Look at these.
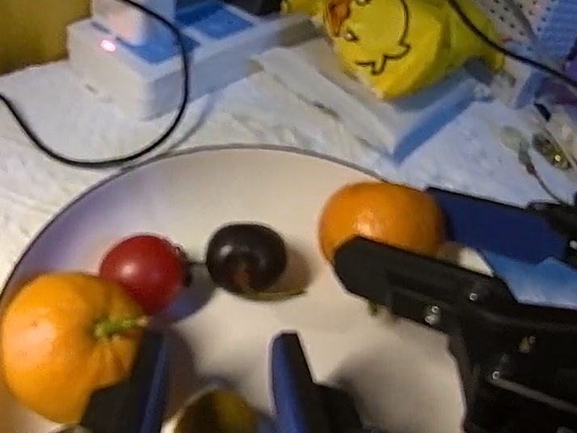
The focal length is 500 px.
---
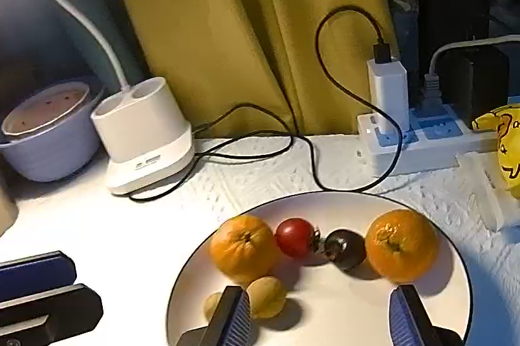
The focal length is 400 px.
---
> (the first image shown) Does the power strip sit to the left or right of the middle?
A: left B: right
A: left
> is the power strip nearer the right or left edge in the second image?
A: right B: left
A: right
